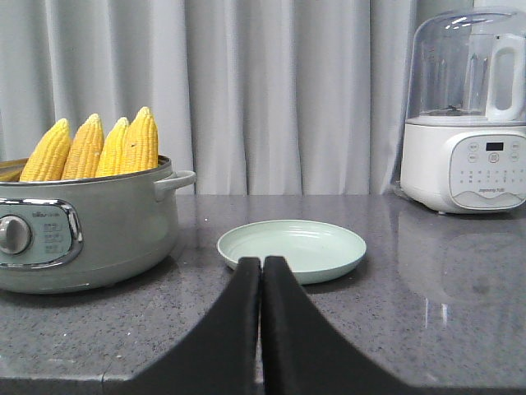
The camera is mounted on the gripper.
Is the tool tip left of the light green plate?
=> yep
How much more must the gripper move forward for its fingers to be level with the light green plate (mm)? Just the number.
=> 385
